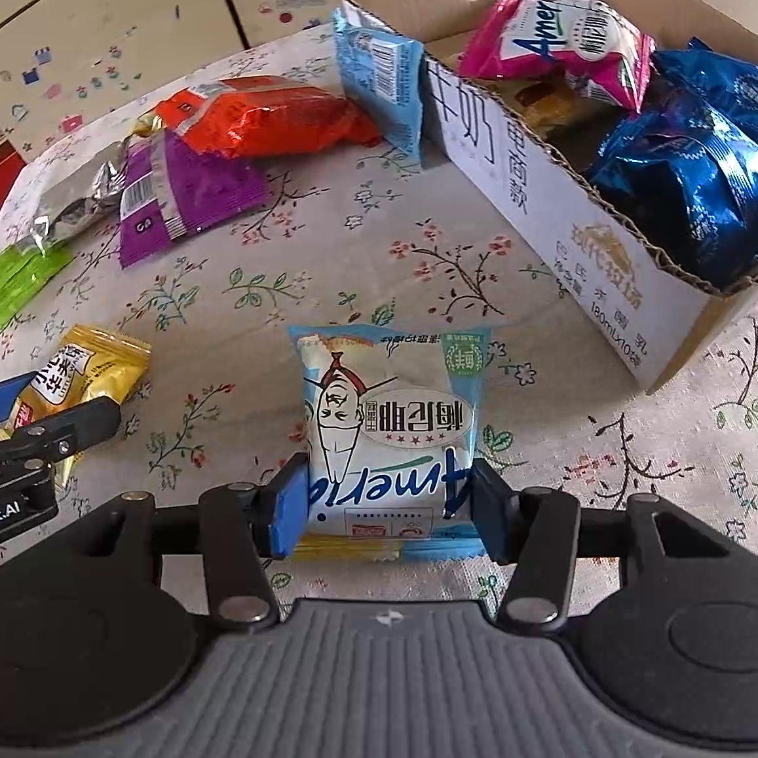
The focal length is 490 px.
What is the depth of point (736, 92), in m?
0.157
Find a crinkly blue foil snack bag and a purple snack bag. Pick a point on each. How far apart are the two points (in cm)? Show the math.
Crinkly blue foil snack bag: pixel (390, 401), depth ~ 13.2 cm
Purple snack bag: pixel (179, 191), depth ~ 24.1 cm
Difference in the image plane ~ 15.4 cm
Depth difference = 24.1 - 13.2 = 10.9 cm
Total distance = sqrt(difference in the image plane**2 + depth difference**2) = sqrt(15.4**2 + 10.9**2) = 18.9 cm
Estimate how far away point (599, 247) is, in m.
0.148
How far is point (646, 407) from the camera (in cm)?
16.6
